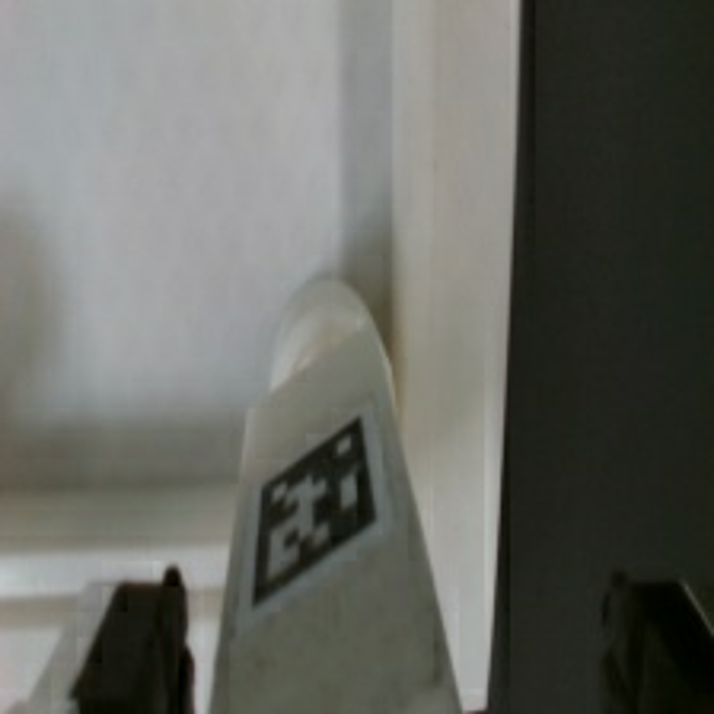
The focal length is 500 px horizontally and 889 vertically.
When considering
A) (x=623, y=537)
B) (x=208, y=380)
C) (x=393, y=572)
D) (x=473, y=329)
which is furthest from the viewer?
(x=623, y=537)

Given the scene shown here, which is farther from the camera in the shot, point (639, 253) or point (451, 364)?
point (639, 253)

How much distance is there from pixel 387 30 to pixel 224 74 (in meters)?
0.046

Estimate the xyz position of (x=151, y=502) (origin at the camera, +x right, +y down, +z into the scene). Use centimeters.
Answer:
(-6.2, 2.5, 14.7)

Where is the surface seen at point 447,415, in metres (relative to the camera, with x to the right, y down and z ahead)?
(0.022, 0.010, 0.131)

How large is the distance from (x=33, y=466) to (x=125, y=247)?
47 millimetres

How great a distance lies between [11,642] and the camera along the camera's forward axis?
12.8 centimetres

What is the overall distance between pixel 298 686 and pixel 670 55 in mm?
155

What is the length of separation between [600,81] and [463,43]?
0.058 metres

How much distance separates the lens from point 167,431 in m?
0.150

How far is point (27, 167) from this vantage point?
0.450ft

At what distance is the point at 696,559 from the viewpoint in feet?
0.580

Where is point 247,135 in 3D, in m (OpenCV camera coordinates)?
(-0.032, -0.034, 0.142)

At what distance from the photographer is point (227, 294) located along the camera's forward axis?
147 millimetres

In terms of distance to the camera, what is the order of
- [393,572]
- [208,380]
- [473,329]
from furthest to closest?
[208,380]
[473,329]
[393,572]

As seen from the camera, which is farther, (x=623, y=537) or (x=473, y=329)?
(x=623, y=537)

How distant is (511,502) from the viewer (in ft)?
0.546

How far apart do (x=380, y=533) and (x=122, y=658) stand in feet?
0.119

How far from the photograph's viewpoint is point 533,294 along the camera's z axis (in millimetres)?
158

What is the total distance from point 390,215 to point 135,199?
0.236ft

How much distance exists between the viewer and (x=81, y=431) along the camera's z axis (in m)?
0.148

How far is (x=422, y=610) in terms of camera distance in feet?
0.204

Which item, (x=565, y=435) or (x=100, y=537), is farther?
(x=565, y=435)
